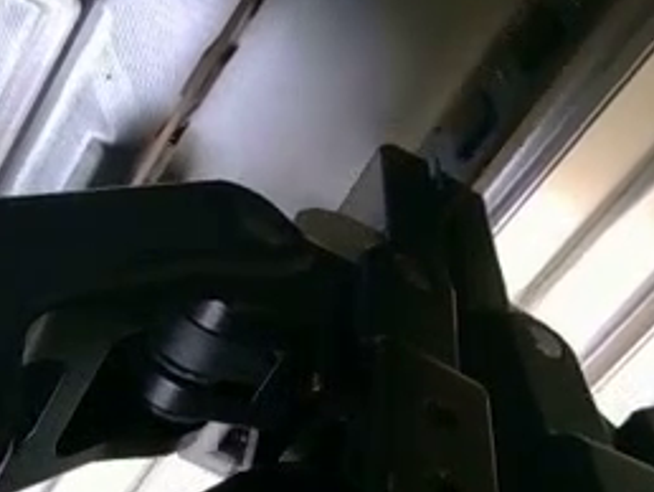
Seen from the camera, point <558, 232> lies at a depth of 0.186 m.
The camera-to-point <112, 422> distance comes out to 0.105 m.
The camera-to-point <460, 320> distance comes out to 0.116 m.
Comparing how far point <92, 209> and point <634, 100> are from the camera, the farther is point <634, 100>.
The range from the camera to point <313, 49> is 0.162 m.
